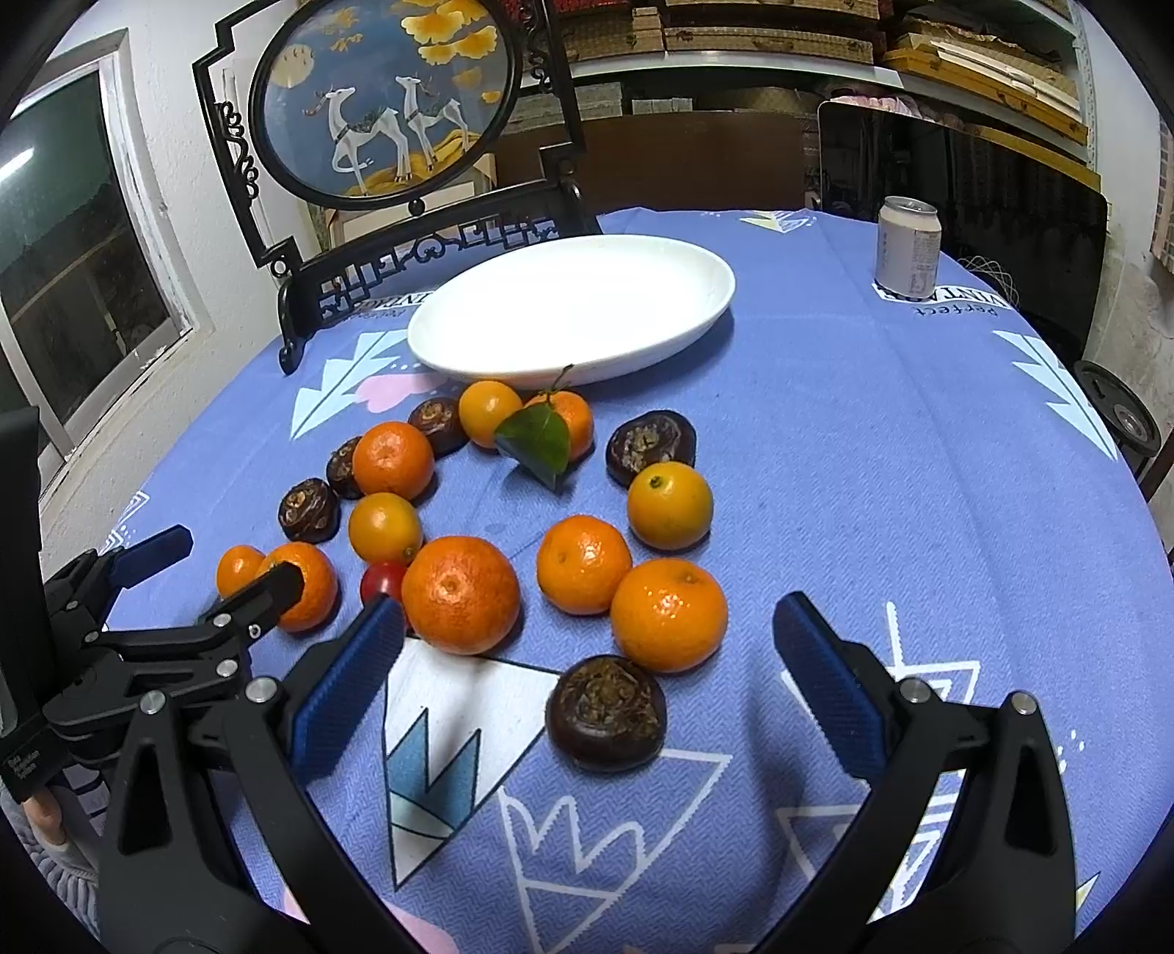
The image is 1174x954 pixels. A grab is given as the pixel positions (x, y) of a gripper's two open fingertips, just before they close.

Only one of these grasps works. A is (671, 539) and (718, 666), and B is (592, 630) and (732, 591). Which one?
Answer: B

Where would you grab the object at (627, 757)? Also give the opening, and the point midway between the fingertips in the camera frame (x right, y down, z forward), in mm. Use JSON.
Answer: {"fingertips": [[526, 693], [751, 642]], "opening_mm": 82, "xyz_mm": [19, 72, 145]}

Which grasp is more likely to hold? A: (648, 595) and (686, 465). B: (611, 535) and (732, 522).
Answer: B

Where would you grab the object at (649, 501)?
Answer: [[621, 504], [725, 541]]

